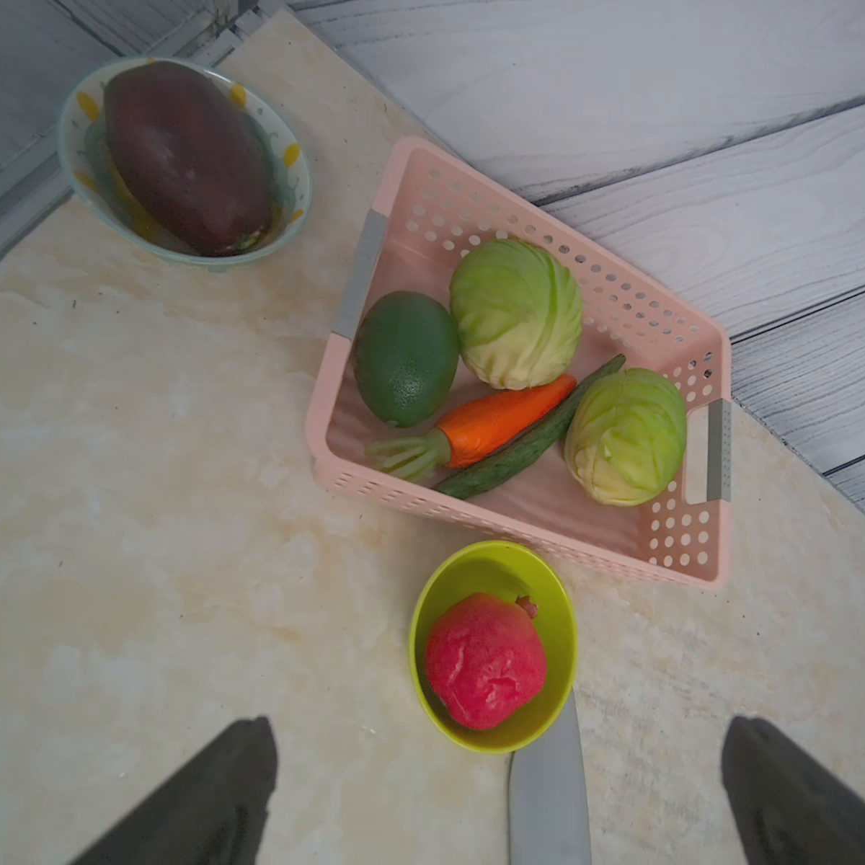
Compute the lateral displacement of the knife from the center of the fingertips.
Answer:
Right: 0.044 m
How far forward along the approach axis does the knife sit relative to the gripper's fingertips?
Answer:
0.125 m
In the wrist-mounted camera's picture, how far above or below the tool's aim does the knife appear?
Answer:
Down: 0.255 m
